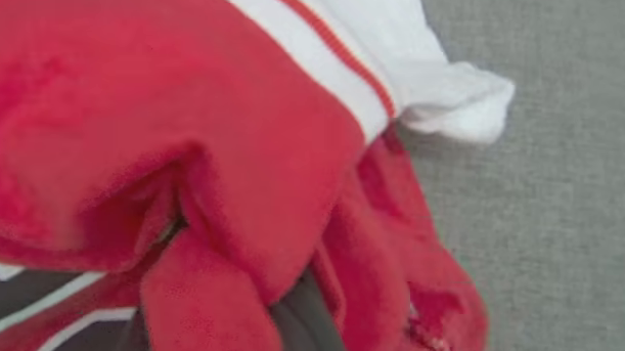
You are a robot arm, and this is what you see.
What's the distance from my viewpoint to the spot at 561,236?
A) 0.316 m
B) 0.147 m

B

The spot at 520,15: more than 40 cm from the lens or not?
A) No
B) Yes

A

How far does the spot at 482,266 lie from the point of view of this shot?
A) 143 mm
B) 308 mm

A

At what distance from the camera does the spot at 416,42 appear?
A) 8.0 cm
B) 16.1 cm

B

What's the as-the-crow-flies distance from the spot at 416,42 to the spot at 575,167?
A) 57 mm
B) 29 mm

A

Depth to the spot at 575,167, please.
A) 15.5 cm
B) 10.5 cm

A

